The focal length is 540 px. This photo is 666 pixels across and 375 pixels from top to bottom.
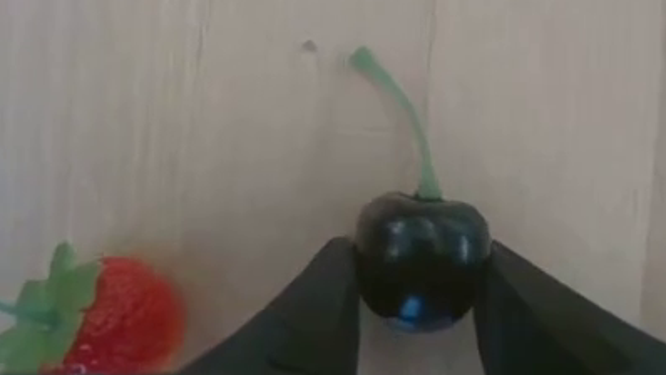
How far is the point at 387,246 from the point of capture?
0.094m

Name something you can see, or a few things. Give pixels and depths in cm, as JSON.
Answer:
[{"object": "green stem", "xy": [427, 176], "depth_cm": 10.6}, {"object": "strawberry", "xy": [109, 318], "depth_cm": 9.5}, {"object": "dark cherry", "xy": [419, 258], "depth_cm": 9.3}]

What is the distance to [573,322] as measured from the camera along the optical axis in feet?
0.226

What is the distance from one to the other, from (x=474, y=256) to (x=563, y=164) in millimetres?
28

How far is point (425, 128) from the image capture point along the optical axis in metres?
0.106

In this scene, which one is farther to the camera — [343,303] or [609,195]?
[609,195]

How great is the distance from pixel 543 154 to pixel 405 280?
3.8cm

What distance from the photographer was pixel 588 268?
0.103 meters

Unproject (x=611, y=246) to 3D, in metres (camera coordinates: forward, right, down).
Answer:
(0.102, 0.054, 0.012)

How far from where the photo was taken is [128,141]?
4.39 inches

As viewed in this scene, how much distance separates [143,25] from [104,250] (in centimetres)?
4.6

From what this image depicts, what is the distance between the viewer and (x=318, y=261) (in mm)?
92

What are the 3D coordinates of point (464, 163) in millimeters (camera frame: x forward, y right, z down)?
(105, 26, -5)

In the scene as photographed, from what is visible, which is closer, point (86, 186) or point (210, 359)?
point (210, 359)

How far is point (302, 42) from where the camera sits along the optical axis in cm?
10.9

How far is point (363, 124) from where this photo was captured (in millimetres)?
107
